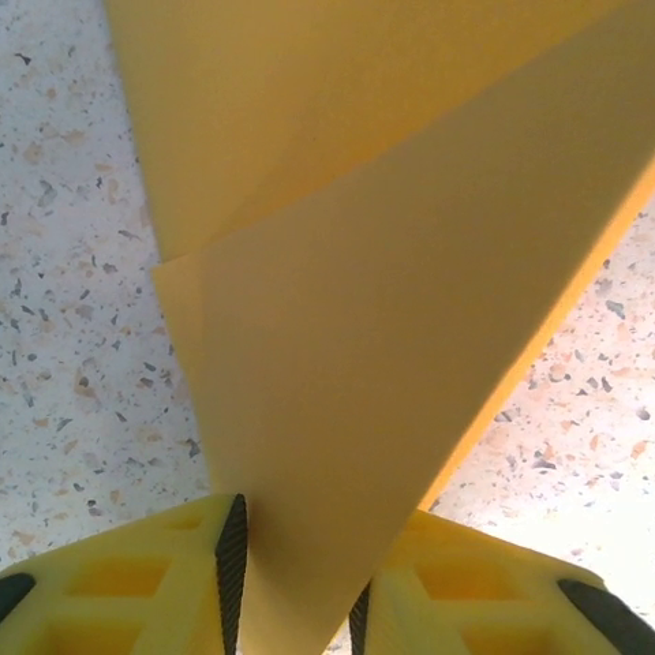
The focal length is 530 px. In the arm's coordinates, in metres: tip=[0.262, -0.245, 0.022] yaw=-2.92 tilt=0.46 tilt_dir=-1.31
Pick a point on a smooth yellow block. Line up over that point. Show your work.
Smooth yellow block: pixel (348, 330)
Spot straight below the gripper: (293, 521)
Offset right in the picture ≈ 0.009 m
Offset up in the picture ≈ 0.034 m
Picture right, in the arm's axes = (cos(yaw), sin(yaw)) = (cos(-2.92), sin(-2.92)) = (-0.976, -0.220)
Picture up, in the arm's axes = (-sin(yaw), cos(yaw)) = (0.220, -0.976)
Move = offset right × picture right + offset up × picture up = 0.009 × (-0.976, -0.220) + 0.034 × (0.220, -0.976) = (-0.001, -0.035) m
Target = tip + move = (0.262, -0.245) + (-0.001, -0.035) = (0.261, -0.280) m
Length of the move = √((-0.001)² + (-0.035)²) = 0.035 m
Already lined up (within 0.02 m)? 0.035 ≥ 0.02, so no
